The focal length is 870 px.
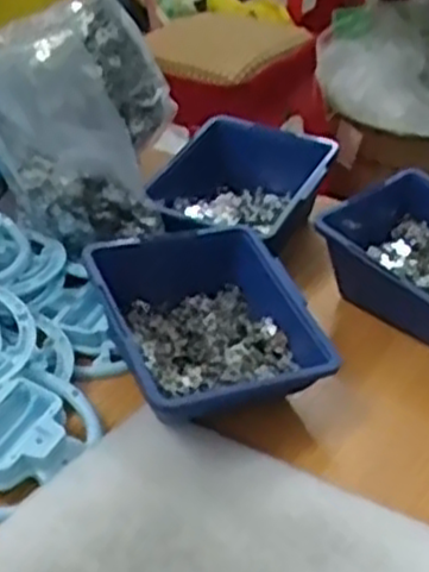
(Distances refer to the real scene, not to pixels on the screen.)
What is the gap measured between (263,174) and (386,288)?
195mm

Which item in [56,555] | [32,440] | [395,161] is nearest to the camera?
[56,555]

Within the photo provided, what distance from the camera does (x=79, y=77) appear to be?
2.218 feet

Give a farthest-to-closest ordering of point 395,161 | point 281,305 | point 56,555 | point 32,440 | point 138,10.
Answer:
point 138,10 → point 395,161 → point 281,305 → point 32,440 → point 56,555

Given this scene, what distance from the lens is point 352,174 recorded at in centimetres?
170.8

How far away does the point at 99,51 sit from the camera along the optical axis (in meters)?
0.685

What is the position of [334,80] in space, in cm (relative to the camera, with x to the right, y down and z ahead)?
(25.3, -43.2, 183.4)

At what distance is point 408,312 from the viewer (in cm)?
58.4

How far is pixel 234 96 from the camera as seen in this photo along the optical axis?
4.839 feet

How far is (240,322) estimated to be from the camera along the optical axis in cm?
56.7

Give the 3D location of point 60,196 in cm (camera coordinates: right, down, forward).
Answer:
(-10.7, -6.2, 61.6)

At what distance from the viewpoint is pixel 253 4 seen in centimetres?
247.2

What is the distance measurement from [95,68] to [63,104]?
39mm

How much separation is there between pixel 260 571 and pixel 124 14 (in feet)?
1.477

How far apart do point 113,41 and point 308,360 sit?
0.314 meters

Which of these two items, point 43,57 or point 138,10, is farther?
point 138,10

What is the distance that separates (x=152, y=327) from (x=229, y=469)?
110 millimetres

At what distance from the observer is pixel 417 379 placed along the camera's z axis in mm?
573

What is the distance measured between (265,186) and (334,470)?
0.286m

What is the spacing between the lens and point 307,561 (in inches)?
17.19

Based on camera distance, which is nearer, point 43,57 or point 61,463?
point 61,463

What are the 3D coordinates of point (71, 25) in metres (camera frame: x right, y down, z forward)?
(-0.108, -0.198, 0.679)

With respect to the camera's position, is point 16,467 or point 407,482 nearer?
point 16,467
